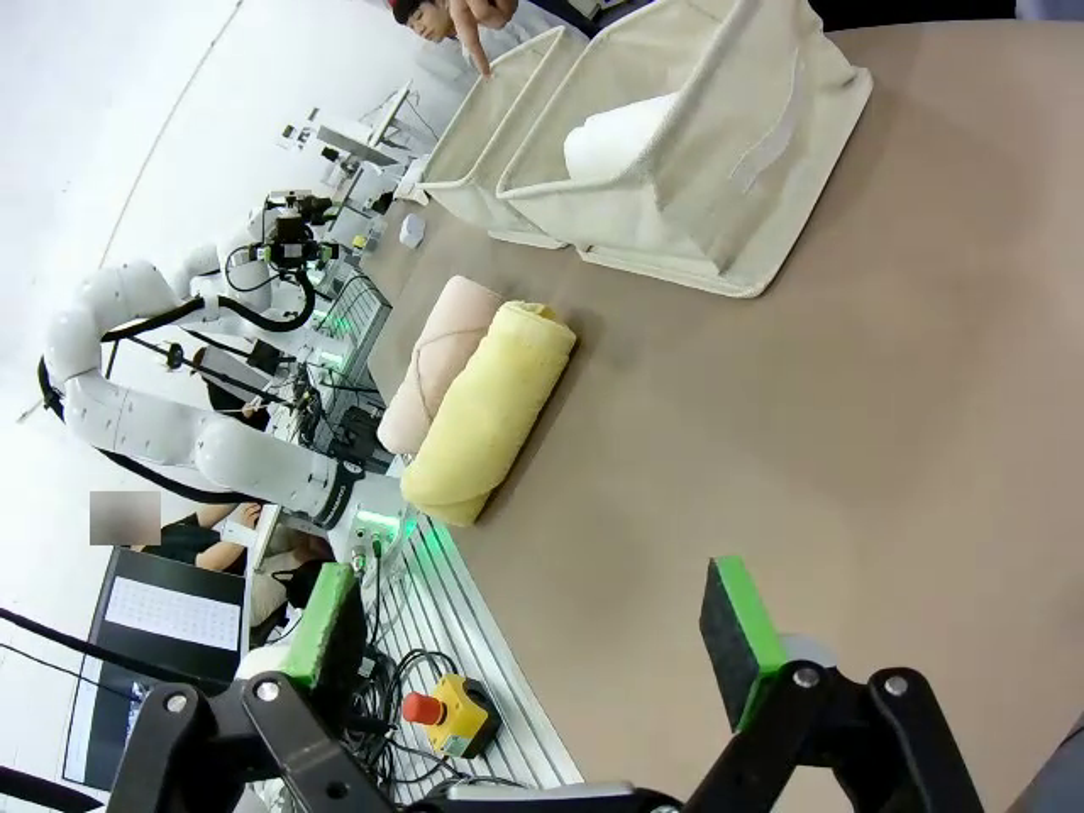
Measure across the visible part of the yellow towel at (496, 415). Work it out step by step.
Physical size ≈ 8.4 cm
Endpoints: (448, 389), (527, 432)
Apparent size = √((527 - 448)² + (432 - 389)²) = 90 px
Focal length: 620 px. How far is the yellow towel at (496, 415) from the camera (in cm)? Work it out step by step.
Depth = focal length · physical size / apparent size = 620 · 8.4 / 90 = 57.9 cm
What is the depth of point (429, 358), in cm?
69.1
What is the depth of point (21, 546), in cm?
287.5
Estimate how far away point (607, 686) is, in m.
0.376
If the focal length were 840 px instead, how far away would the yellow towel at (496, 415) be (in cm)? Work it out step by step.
Depth = focal length · physical size / apparent size = 840 · 8.4 / 90 = 78.4 cm
